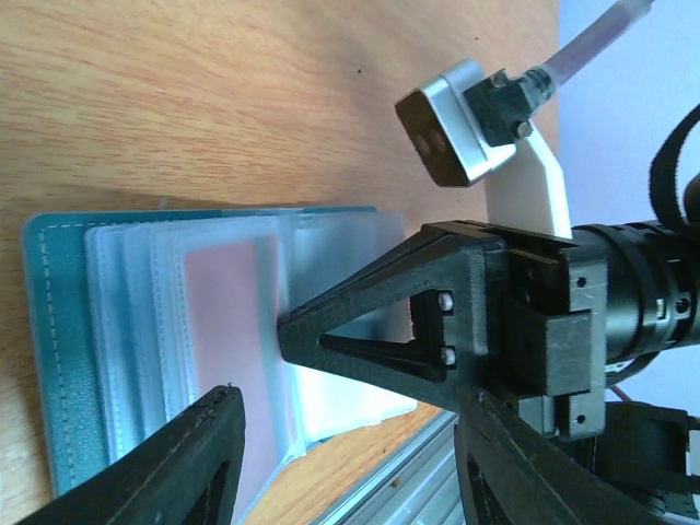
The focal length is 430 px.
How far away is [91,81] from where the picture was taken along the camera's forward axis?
114mm

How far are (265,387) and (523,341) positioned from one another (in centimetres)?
8.9

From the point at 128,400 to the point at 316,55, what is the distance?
0.155 meters

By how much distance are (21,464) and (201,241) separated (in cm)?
7.0

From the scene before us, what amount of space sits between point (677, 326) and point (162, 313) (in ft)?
0.599

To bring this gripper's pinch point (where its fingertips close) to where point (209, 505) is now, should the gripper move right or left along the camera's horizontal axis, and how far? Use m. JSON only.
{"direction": "left", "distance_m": 0.027}

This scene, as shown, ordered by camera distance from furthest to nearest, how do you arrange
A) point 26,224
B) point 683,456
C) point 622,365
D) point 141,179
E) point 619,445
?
point 619,445 > point 683,456 > point 622,365 > point 141,179 > point 26,224

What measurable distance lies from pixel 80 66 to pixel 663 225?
0.683 ft

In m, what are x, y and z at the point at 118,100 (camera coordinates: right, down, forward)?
(-0.064, -0.045, 0.120)

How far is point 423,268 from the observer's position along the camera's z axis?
0.147m

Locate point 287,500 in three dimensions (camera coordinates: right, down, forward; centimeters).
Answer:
(-2.5, 10.2, 18.0)

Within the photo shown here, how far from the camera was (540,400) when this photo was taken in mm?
136

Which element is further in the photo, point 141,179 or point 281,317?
point 281,317

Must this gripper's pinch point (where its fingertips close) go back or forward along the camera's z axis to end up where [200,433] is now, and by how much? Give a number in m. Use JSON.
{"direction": "back", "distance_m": 0.021}

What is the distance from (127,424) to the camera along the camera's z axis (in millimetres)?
113

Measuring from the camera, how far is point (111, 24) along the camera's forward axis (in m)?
0.118

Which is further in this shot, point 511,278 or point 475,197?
point 475,197

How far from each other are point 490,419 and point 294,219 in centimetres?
11.0

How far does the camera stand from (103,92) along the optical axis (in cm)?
11.7

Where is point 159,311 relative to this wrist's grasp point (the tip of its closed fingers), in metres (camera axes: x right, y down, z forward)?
(-0.051, -0.020, 0.020)

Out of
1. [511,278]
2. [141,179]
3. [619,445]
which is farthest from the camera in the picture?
[619,445]

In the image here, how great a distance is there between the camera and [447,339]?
150 mm

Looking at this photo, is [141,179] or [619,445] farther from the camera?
[619,445]

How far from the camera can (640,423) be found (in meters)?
0.353

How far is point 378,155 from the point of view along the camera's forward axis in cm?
23.1

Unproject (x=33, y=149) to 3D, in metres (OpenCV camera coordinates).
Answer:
(-0.077, -0.027, 0.104)

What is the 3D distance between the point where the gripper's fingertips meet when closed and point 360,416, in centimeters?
9.9
